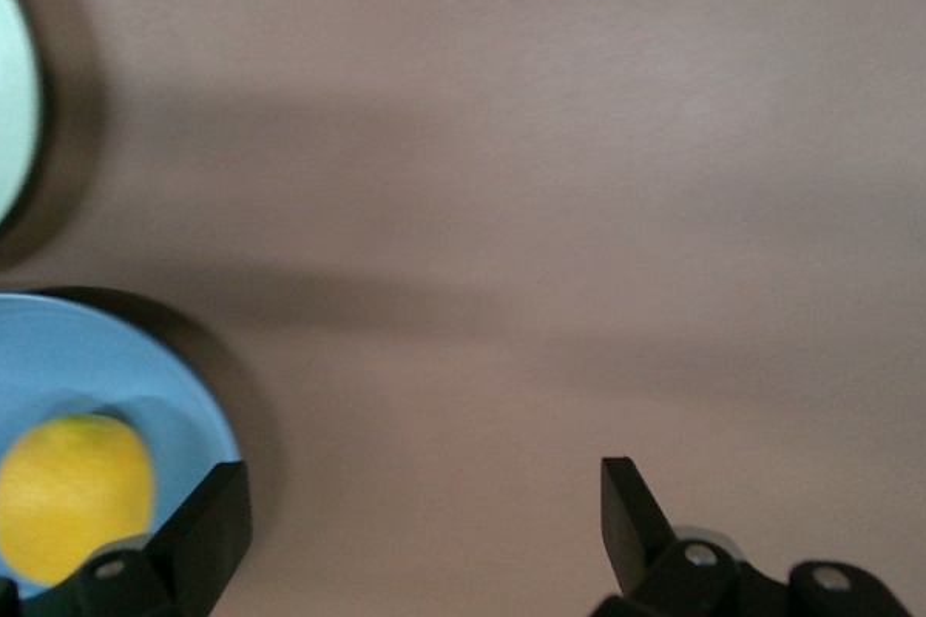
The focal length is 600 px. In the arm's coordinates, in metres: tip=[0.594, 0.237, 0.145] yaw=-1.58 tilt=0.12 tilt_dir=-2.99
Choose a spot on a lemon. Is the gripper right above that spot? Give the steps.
Lemon: at (70, 495)
Spot straight below the gripper: (437, 300)
Offset right in the image ≈ -0.167 m
Offset up in the image ≈ -0.073 m
Image right, in the arm's axes = (cos(yaw), sin(yaw)) = (cos(-1.58), sin(-1.58)) = (-0.009, -1.000)
Image up, in the arm's axes = (-sin(yaw), cos(yaw)) = (1.000, -0.009)
Move = offset right × image right + offset up × image up = -0.167 × (-0.009, -1.000) + (-0.073) × (1.000, -0.009) = (-0.071, 0.168) m
Target = tip + move = (0.594, 0.237) + (-0.071, 0.168) = (0.523, 0.405) m
Distance to move = √((-0.071)² + 0.168²) = 0.182 m
Lined up (within 0.02 m)? 0.182 ≥ 0.02, so no
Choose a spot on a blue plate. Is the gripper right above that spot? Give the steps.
Blue plate: at (110, 357)
Spot straight below the gripper: (437, 300)
Offset right in the image ≈ -0.164 m
Offset up in the image ≈ -0.023 m
Image right, in the arm's axes = (cos(yaw), sin(yaw)) = (cos(-1.58), sin(-1.58)) = (-0.009, -1.000)
Image up, in the arm's axes = (-sin(yaw), cos(yaw)) = (1.000, -0.009)
Move = offset right × image right + offset up × image up = -0.164 × (-0.009, -1.000) + (-0.023) × (1.000, -0.009) = (-0.022, 0.164) m
Target = tip + move = (0.594, 0.237) + (-0.022, 0.164) = (0.572, 0.401) m
Distance to move = √((-0.022)² + 0.164²) = 0.165 m
Lined up (within 0.02 m)? 0.165 ≥ 0.02, so no
